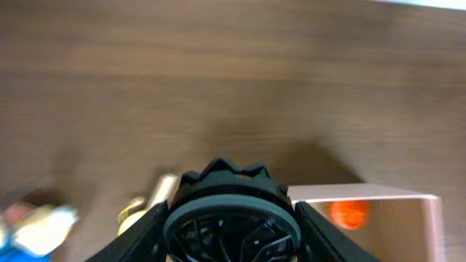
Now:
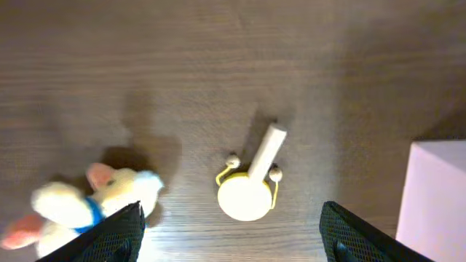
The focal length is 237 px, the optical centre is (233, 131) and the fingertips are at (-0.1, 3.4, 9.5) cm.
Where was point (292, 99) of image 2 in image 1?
[181, 158]
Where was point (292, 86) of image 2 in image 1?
[181, 150]
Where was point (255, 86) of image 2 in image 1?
[156, 149]
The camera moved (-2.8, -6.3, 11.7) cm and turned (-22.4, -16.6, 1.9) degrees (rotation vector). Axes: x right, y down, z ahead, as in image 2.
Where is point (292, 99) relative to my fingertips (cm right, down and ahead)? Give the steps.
In image 1: (181, 158)
Lens distortion: small
With the camera's turn undone = (181, 158) rotated by (22.4, 16.6, -1.9) degrees = (250, 64)
Shift in x = 250 - 292 = -42 px
Pixels from centre = 250 - 233 = 17 px
Depth = (focal length * move right - pixels from centre * move ahead) / shift = (237 * (-2.8) - 17 * 11.7) / (-42) = (-663.6 - 198.9) / (-42) = -862.5 / (-42) = 20.5 cm
Right of the camera = (x - centre x) * depth / focal length = (292 - 233) * 20.5 / 237 = 5.1 cm
Down from the camera = (y - centre y) * depth / focal length = (99 - 131) * 20.5 / 237 = -2.8 cm
Offset = (right, down, depth) - fingertips = (5.1, -2.8, 20.5) - (-0.1, 3.4, 9.5) = (5.2, -6.2, 11.0) cm
Would the fingertips close on that exact spot? no
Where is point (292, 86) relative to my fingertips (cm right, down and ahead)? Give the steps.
In image 1: (181, 150)
Lens distortion: small
With the camera's turn undone = (181, 150) rotated by (22.4, 16.6, -1.9) degrees = (250, 55)
Shift in x = 250 - 292 = -42 px
Pixels from centre = 250 - 233 = 17 px
Depth = (focal length * move right - pixels from centre * move ahead) / shift = (237 * (-2.8) - 17 * 11.7) / (-42) = (-663.6 - 198.9) / (-42) = -862.5 / (-42) = 20.5 cm
Right of the camera = (x - centre x) * depth / focal length = (292 - 233) * 20.5 / 237 = 5.1 cm
Down from the camera = (y - centre y) * depth / focal length = (86 - 131) * 20.5 / 237 = -3.9 cm
Offset = (right, down, depth) - fingertips = (5.1, -3.9, 20.5) - (-0.1, 3.4, 9.5) = (5.2, -7.3, 11.0) cm
Would the fingertips close on that exact spot? no
